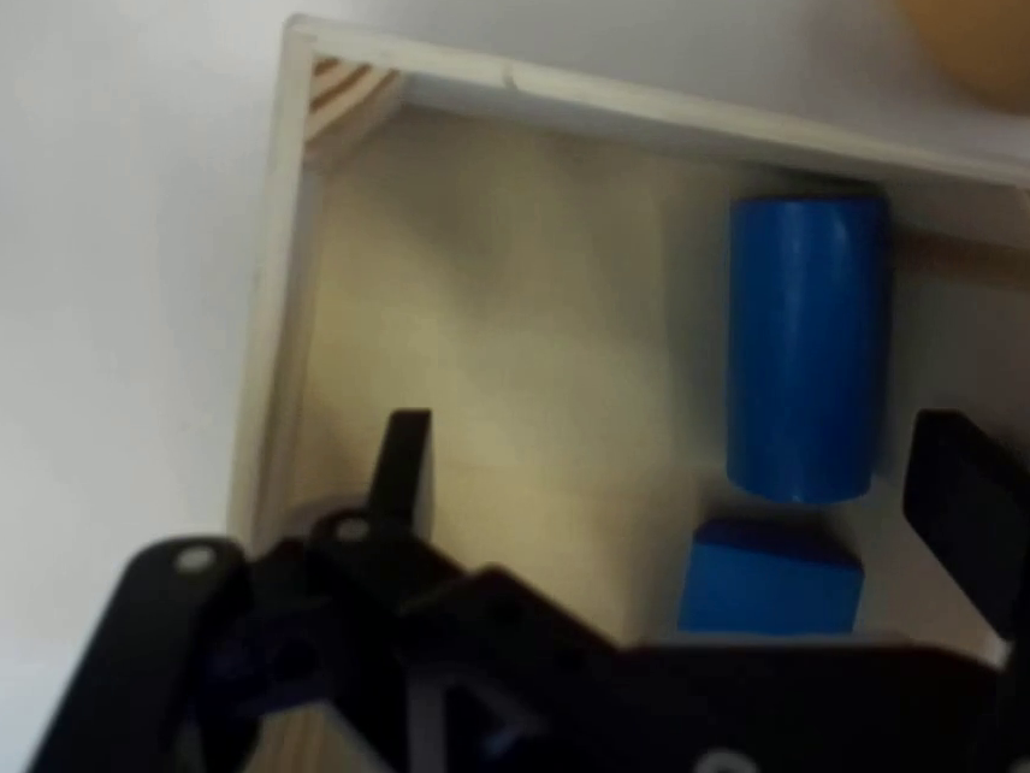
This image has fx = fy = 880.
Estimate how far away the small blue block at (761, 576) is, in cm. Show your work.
Actual size ~ 3.7 cm
Edges: (685, 574), (862, 580)
Size in pixels = sqrt((862 - 685)**2 + (580 - 574)**2) = 177 px
Depth = focal length * actual size / size in pixels = 880 * 3.7 / 177 = 18.4 cm
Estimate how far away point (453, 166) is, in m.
0.186
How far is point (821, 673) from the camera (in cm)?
9.2
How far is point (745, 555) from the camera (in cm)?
19.2
